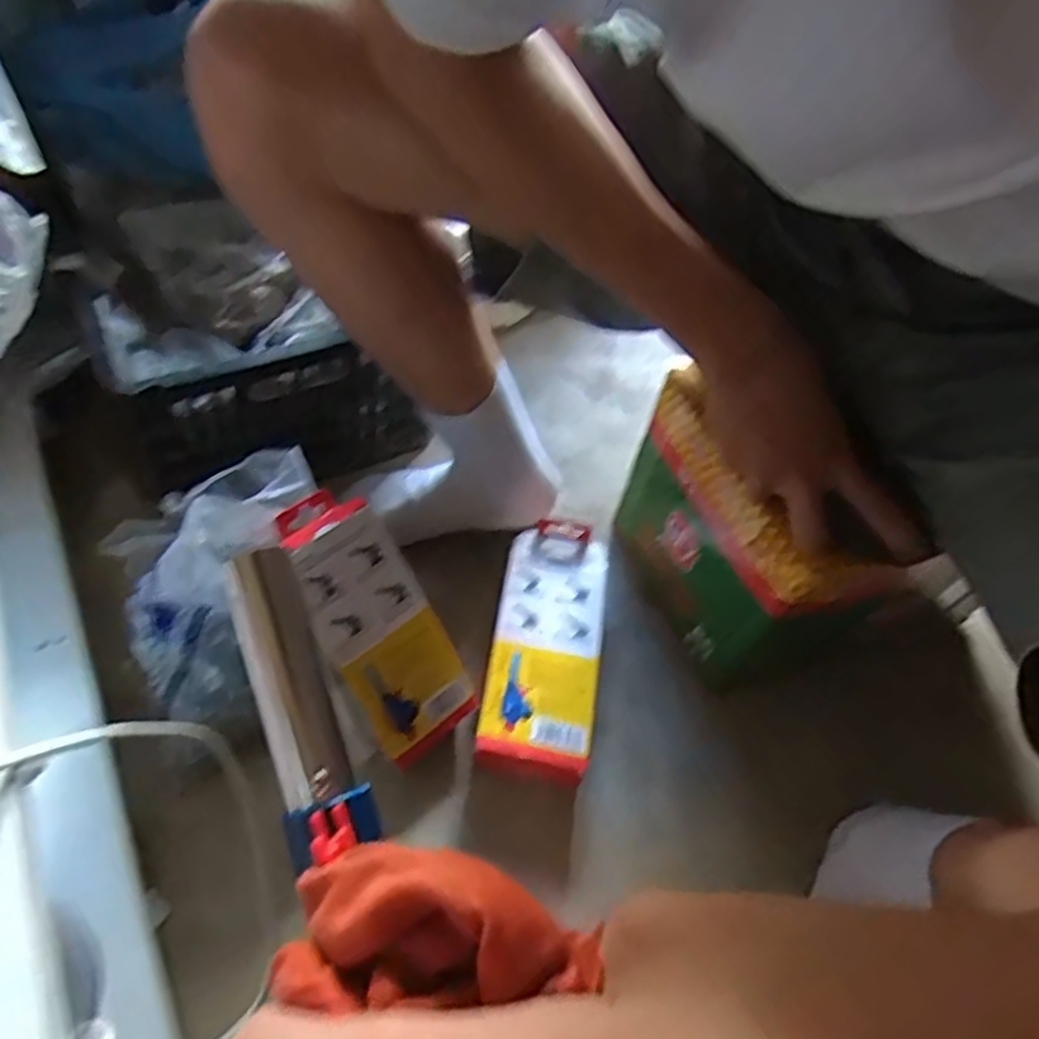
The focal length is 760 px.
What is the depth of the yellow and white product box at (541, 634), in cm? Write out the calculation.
Edge pixels: (570, 521), (527, 774)
Actual size ~ 22.1 cm
Size in the image = sqrt((570 - 527)**2 + (774 - 521)**2) = 257 px
Distance = focal length * actual size / size in the image = 760 * 22.1 / 257 = 65.4 cm
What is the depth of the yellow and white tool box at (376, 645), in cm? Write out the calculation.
Edge pixels: (304, 500), (440, 740)
Actual size ~ 20.9 cm
Size in the image = sqrt((440 - 304)**2 + (740 - 500)**2) = 276 px
Distance = focal length * actual size / size in the image = 760 * 20.9 / 276 = 57.6 cm
